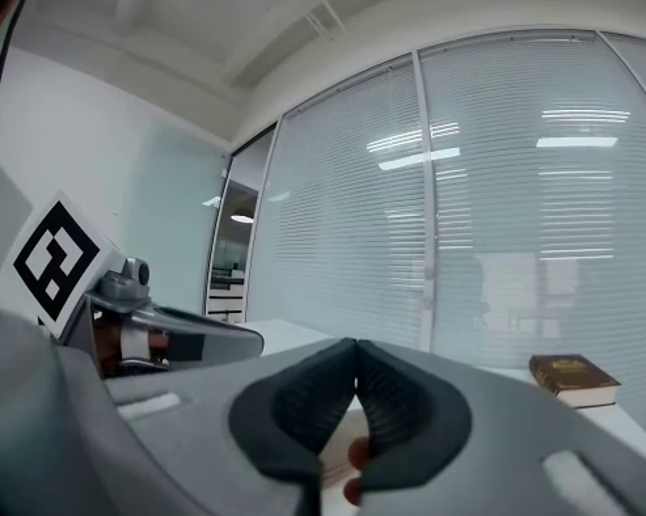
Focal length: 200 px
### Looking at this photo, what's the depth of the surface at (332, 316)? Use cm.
82.7

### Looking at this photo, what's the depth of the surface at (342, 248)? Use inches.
33.1

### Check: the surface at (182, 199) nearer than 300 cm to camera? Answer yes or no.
yes

